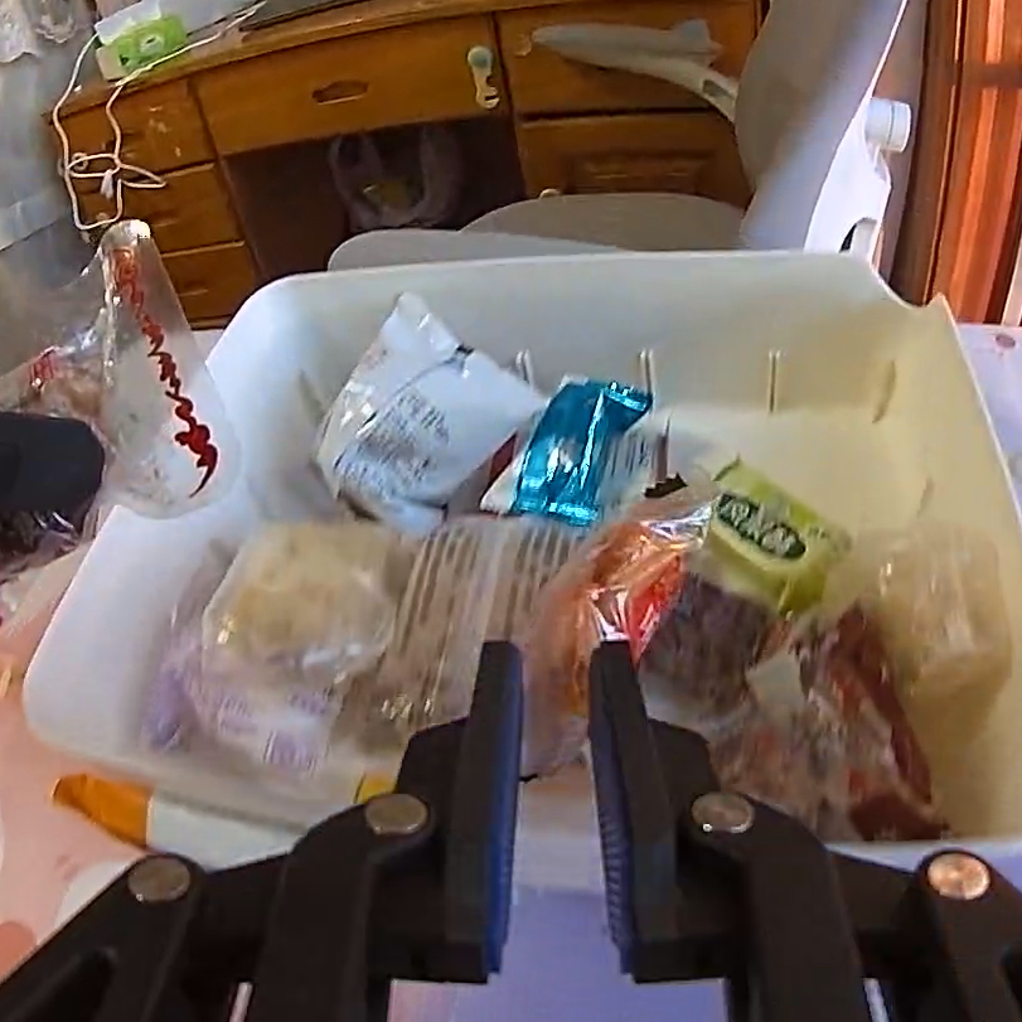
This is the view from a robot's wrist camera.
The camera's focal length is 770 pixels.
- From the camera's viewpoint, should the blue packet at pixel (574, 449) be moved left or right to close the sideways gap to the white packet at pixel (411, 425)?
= left
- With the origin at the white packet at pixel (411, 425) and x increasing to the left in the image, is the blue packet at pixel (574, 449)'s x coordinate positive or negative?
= negative
